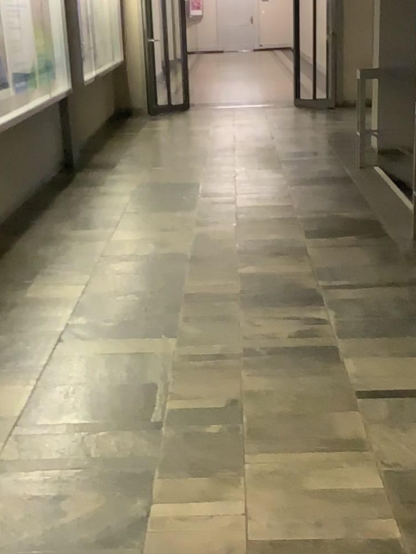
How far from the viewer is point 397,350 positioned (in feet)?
13.2

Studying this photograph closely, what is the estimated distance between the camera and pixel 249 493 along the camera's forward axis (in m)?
2.92

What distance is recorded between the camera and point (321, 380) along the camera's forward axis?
377 centimetres

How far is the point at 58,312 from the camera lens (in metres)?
4.69

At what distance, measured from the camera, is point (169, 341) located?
4.25 metres

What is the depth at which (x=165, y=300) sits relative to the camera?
4.80m

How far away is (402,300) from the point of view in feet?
15.3

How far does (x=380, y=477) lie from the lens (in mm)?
2982

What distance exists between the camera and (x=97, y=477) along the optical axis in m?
3.07
